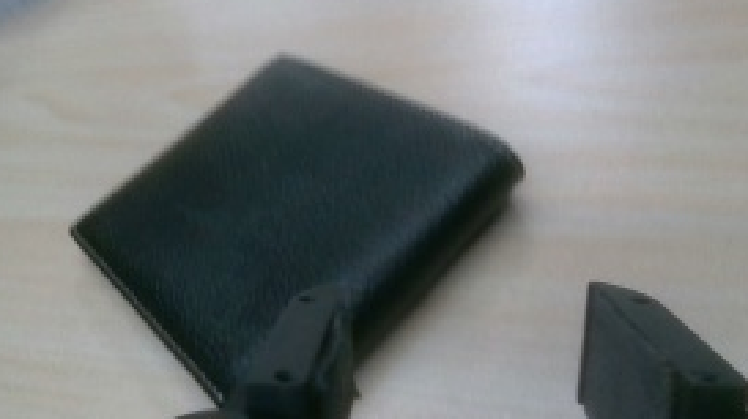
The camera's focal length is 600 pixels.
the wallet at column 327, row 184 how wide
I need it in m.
0.101 metres
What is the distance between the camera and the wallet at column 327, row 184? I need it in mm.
174 millimetres
